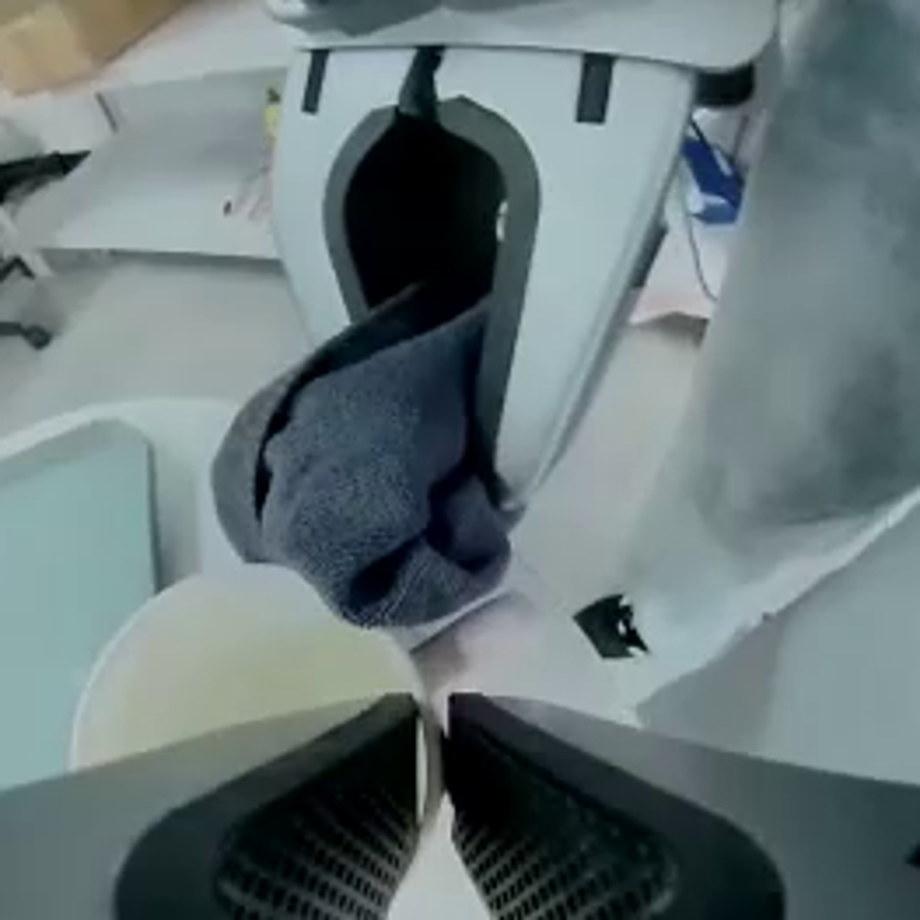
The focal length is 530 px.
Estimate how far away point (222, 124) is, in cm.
145.3
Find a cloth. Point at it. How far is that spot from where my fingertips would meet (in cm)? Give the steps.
Where the fingertips would meet: at (461, 683), depth ≈ 11.0 cm
Cloth: at (351, 477), depth ≈ 10.2 cm
Forward = object depth - fingertip depth = 10.2 - 11.0 = -0.8 cm
Right of the fingertips ≈ -2.2 cm
Down from the fingertips ≈ -4.6 cm
Distance = √(forward² + right² + down²) = √((-0.8)² + (-2.2)² + (-4.6)²) = 5.2 cm
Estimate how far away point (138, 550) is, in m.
0.210
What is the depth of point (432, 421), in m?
0.107
